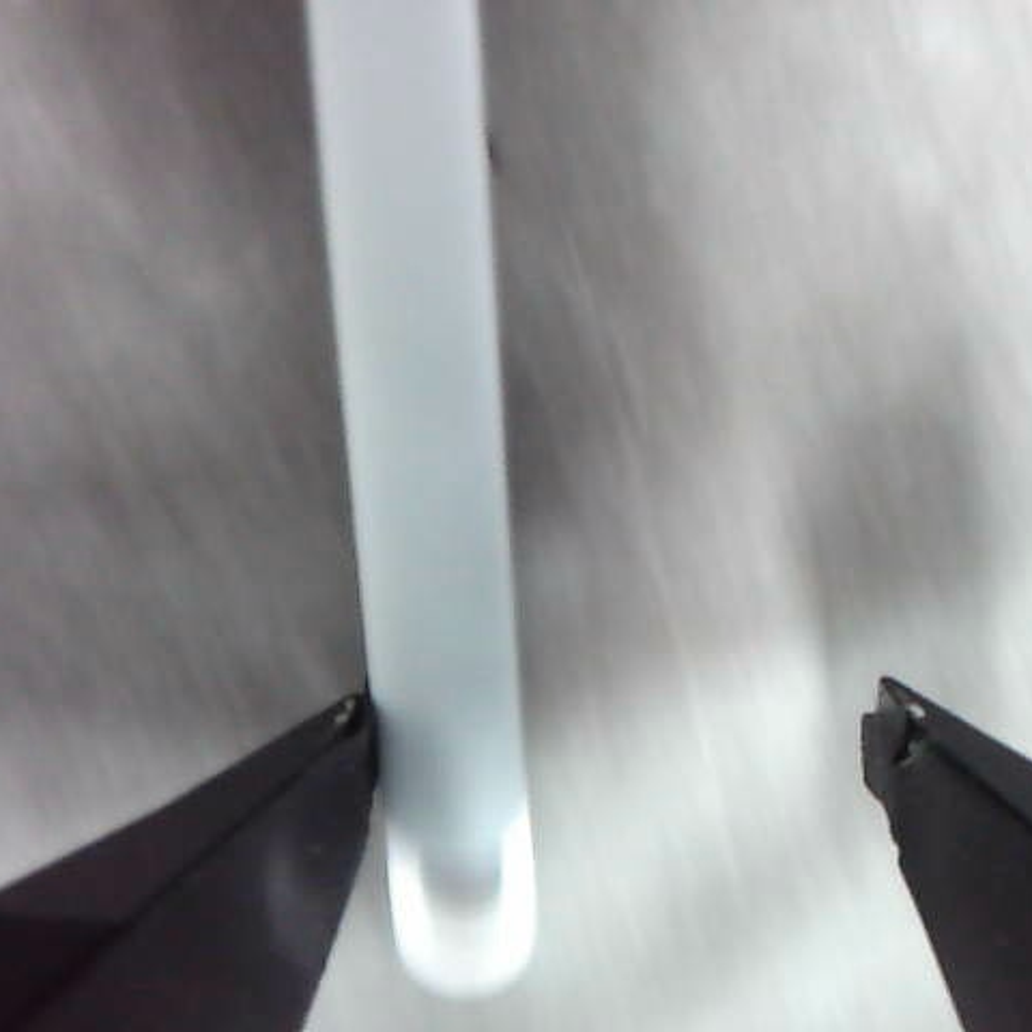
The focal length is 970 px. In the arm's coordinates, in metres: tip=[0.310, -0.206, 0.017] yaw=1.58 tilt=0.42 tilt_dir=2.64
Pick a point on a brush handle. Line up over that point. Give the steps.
Brush handle: pixel (424, 495)
Going straight down, the gripper lands at: (616, 704)
Error right in the image ≈ -0.027 m
Error up in the image ≈ 0.030 m
Image right, in the arm's axes = (cos(yaw), sin(yaw)) = (cos(1.58), sin(1.58)) = (-0.009, 1.000)
Image up, in the arm's axes = (-sin(yaw), cos(yaw)) = (-1.000, -0.009)
Move = error right × image right + error up × image up = -0.027 × (-0.009, 1.000) + 0.030 × (-1.000, -0.009) = (-0.030, -0.027) m
Goal = tip + move = (0.310, -0.206) + (-0.030, -0.027) = (0.280, -0.233) m
Length of the move = √((-0.030)² + (-0.027)²) = 0.040 m
Lined up before the move (within 0.02 m)? 0.040 ≥ 0.02, so no
